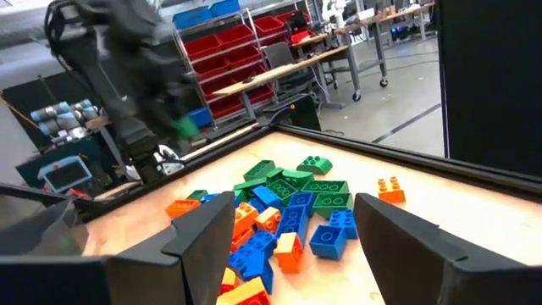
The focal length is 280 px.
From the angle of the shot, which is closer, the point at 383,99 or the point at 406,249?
the point at 406,249

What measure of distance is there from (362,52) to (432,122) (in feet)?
9.206

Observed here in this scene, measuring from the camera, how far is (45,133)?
2321 mm

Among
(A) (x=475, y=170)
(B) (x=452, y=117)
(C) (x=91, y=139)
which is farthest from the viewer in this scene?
(C) (x=91, y=139)

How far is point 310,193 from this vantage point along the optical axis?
402mm

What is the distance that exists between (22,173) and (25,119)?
8.448 ft

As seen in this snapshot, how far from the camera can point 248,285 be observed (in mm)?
273

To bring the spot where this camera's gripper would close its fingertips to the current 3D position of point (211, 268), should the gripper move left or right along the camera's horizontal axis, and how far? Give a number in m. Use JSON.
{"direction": "left", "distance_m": 0.027}

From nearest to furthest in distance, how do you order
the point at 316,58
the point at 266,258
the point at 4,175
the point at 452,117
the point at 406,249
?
the point at 406,249 < the point at 266,258 < the point at 452,117 < the point at 316,58 < the point at 4,175

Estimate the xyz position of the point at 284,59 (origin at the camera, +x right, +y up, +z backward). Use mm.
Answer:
(184, 1490, -4296)

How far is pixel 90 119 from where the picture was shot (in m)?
2.732

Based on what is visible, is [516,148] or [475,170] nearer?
[475,170]

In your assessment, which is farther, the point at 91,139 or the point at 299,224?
the point at 91,139

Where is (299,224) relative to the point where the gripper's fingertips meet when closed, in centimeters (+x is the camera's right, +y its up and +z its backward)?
(2.4, -6.9, -23.9)

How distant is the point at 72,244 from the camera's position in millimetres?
500

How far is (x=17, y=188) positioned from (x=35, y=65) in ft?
16.198

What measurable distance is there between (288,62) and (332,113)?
120.0cm

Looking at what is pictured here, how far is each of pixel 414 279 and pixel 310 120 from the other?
281.0cm

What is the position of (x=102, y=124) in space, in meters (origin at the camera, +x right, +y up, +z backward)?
(-1.510, 0.268, -2.433)

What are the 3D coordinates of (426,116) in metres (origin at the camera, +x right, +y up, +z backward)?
(1.535, 0.384, -2.724)

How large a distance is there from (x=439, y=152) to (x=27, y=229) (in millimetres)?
2335

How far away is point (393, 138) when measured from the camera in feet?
8.256

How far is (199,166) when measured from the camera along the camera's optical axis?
29.52 inches

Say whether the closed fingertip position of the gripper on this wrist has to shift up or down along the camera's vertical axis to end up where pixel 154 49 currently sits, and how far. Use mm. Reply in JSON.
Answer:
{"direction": "up", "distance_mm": 183}

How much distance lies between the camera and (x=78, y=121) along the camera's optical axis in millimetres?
2424

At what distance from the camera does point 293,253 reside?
305 mm

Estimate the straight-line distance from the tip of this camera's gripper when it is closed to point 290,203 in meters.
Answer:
0.291
